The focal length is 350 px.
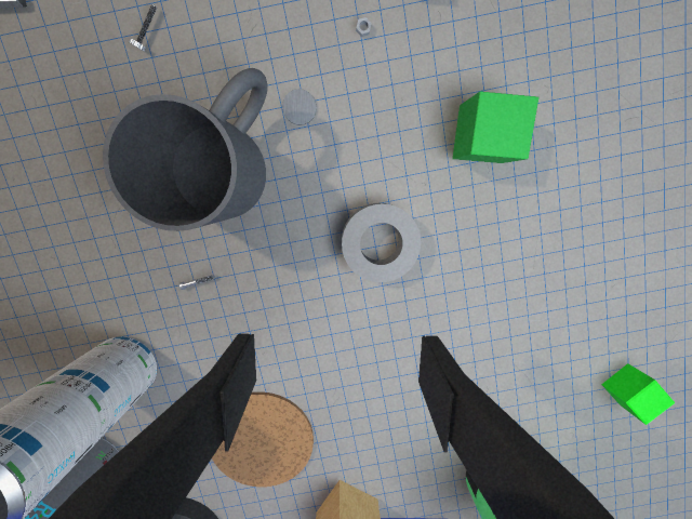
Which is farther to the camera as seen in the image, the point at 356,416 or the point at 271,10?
the point at 356,416

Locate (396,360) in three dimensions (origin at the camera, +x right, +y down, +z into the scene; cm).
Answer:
(4.3, 8.7, 29.9)

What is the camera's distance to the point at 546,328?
0.30 meters

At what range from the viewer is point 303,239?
27.6cm

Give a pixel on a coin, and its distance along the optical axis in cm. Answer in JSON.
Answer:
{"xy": [298, 107], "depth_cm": 25.5}

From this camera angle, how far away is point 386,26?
247mm

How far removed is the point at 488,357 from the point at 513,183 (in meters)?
0.15

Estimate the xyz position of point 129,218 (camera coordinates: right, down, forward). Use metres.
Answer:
(-0.169, -0.032, 0.270)

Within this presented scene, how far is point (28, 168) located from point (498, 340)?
1.299 ft

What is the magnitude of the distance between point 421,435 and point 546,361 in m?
0.13

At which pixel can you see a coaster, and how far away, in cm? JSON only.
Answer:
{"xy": [267, 442], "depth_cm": 30.7}

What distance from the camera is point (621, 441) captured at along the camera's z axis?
0.32 meters

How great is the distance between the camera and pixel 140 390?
26.7 centimetres

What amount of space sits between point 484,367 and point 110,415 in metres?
0.29

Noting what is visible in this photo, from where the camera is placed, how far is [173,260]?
0.909 ft

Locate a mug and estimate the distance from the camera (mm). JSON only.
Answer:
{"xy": [187, 157], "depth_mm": 258}

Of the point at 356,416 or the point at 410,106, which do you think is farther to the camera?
the point at 356,416

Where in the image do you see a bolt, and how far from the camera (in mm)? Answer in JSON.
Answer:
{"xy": [197, 281], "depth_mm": 276}

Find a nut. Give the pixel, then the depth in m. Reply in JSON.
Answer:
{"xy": [364, 22], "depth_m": 0.243}

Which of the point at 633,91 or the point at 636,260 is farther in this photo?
the point at 636,260

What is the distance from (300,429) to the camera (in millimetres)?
305

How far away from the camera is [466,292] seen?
0.29 metres

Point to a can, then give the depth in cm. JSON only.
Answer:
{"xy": [67, 420], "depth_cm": 20.0}
